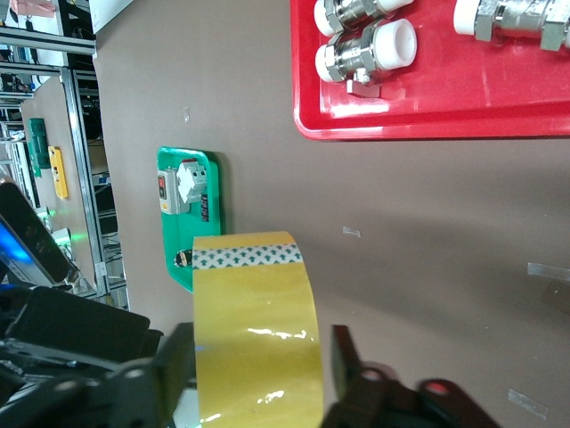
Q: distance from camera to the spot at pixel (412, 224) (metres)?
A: Looks like 0.378 metres.
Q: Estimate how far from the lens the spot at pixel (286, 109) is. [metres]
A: 0.500 metres, roughly.
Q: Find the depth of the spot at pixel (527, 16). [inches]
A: Roughly 9.2 inches from the viewpoint.
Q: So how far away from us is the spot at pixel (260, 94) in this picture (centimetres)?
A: 53.9 centimetres, roughly.
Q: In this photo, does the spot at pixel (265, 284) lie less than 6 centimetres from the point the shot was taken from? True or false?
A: False
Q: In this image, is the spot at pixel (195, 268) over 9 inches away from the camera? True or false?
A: False
